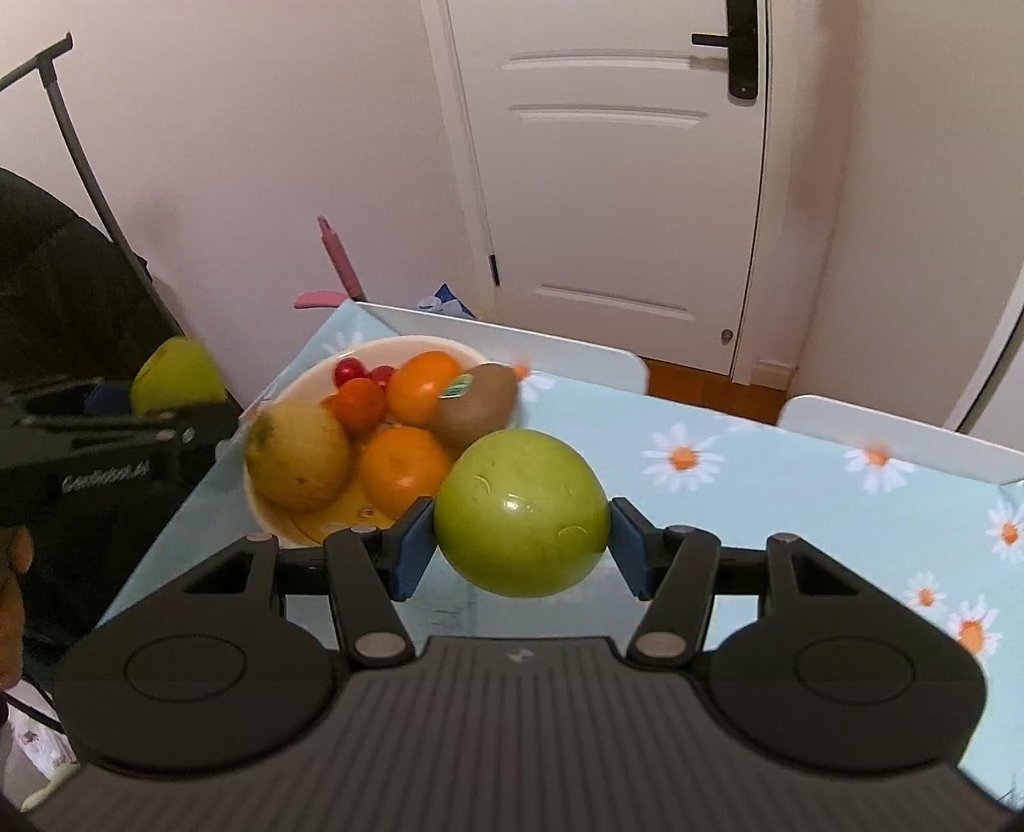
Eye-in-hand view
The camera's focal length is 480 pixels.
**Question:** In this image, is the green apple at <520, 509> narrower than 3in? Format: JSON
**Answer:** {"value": true}

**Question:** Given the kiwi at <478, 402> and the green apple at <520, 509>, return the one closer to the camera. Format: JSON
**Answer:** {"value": "green apple"}

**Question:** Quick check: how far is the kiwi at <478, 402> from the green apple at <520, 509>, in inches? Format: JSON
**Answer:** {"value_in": 6.6}

